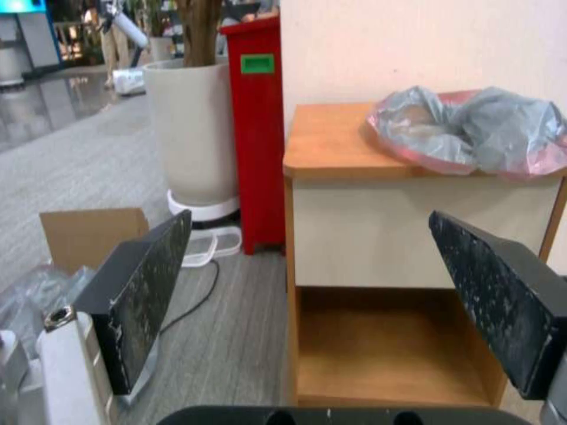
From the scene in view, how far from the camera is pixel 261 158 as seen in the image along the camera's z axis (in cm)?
92.7

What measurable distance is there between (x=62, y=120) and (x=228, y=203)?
2595 mm

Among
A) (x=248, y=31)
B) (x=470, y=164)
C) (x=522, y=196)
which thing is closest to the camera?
(x=470, y=164)

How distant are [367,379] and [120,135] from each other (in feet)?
7.812

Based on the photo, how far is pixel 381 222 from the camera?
1.380 feet

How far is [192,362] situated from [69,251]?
490mm

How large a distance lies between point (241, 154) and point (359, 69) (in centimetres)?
41.5

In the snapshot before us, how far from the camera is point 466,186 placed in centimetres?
38.4

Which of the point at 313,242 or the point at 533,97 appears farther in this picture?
the point at 533,97

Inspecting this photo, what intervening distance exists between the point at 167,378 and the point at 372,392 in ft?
1.555

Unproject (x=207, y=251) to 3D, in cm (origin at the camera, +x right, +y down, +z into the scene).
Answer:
(-27.8, 10.4, 104.2)

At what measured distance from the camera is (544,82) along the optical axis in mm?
652

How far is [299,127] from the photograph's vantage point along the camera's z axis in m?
0.541

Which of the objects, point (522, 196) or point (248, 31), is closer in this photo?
point (522, 196)

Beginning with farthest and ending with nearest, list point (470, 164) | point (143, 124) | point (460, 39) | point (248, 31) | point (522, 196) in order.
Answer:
point (143, 124) > point (248, 31) > point (460, 39) > point (522, 196) > point (470, 164)

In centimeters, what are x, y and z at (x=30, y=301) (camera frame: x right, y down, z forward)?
(-52.1, 13.7, 58.6)

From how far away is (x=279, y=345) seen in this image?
75.0cm

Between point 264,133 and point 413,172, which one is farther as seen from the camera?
point 264,133

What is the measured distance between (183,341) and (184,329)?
36 mm

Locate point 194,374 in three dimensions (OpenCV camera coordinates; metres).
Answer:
(-0.216, 0.295, 0.696)

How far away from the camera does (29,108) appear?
3.221 m

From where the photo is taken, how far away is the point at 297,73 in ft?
2.286

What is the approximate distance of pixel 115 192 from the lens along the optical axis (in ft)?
4.911
